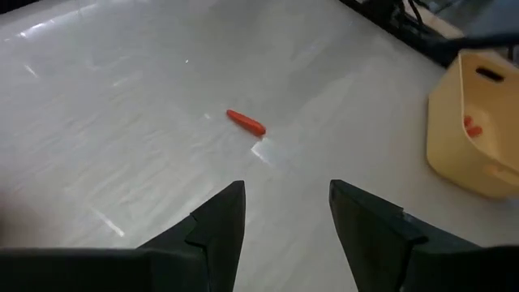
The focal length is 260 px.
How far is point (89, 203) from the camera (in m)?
0.251
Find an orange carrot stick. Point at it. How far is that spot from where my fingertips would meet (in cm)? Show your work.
Where the fingertips would meet: pixel (286, 194), depth ≈ 11.0 cm
Orange carrot stick: pixel (242, 120), depth ≈ 32.9 cm
Forward = object depth - fingertip depth = 32.9 - 11.0 = 21.9 cm
Right of the fingertips ≈ -3.5 cm
Down from the fingertips ≈ -5.4 cm
Distance = √(forward² + right² + down²) = √(21.9² + (-3.5)² + (-5.4)²) = 22.8 cm
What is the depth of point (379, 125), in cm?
39.1
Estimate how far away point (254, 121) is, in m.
0.330
